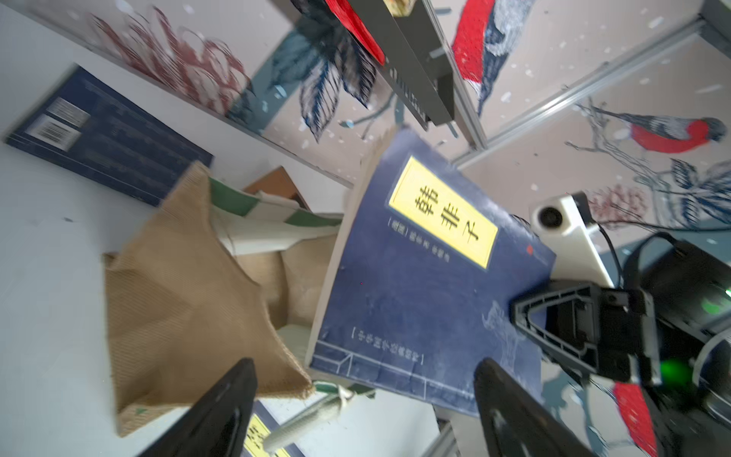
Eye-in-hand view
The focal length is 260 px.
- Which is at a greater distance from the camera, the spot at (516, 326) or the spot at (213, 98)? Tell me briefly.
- I'd go with the spot at (213, 98).
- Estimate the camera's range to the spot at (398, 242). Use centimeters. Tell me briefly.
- About 15.1 cm from the camera.
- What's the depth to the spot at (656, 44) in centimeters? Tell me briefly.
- It's 65.4 cm away.
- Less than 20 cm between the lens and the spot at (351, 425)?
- Nope
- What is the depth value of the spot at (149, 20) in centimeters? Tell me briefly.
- Close to 39.9 cm.
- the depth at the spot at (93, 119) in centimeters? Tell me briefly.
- About 33.5 cm from the camera.
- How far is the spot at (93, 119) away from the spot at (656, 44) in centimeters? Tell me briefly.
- My estimate is 119.0 cm.
